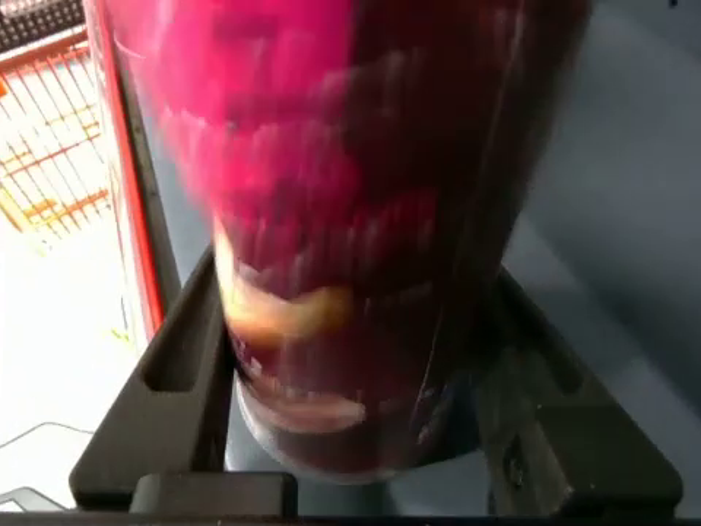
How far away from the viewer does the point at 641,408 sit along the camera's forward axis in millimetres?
173

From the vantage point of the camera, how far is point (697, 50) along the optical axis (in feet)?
0.909

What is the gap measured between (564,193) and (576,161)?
0.95 inches

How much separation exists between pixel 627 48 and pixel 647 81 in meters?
0.033

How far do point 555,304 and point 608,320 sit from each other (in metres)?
0.019

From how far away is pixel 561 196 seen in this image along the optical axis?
230 mm

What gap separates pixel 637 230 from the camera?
217 mm

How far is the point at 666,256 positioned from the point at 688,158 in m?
0.066

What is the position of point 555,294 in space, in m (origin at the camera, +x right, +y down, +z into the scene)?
(0.081, 0.013, 0.199)

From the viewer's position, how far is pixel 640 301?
0.197 m

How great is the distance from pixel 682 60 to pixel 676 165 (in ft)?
0.281

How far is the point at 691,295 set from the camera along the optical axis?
0.198 m

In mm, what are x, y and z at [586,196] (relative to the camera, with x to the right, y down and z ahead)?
(108, -31, 230)

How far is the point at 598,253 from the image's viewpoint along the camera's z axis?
211mm

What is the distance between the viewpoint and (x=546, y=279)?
0.203 meters

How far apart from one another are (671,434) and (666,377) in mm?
21

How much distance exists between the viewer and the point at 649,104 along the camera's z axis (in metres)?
0.269

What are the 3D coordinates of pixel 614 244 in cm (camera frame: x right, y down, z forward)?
(11.1, -0.8, 21.3)
